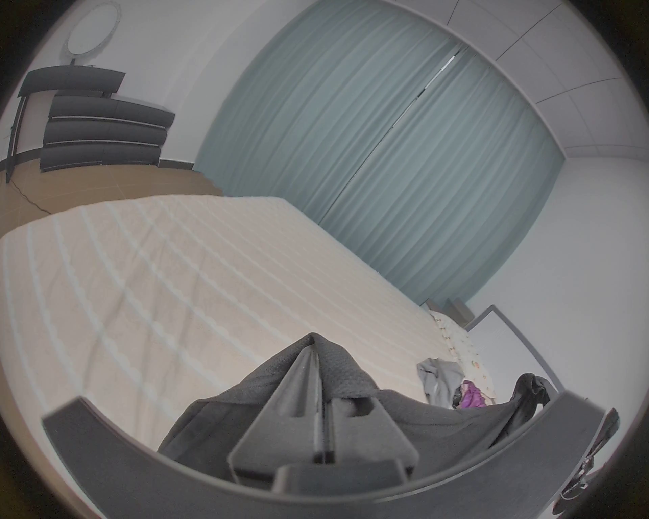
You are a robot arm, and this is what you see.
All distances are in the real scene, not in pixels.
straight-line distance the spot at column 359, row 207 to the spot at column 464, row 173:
99.7 cm
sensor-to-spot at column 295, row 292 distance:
50.0 cm
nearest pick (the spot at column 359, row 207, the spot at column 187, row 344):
the spot at column 187, row 344
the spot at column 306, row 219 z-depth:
119.8 cm
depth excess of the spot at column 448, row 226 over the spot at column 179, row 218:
92.8 cm
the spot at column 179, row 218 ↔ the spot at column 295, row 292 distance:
40.2 cm
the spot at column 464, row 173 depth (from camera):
115.4 cm
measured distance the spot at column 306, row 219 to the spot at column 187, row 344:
107.0 cm
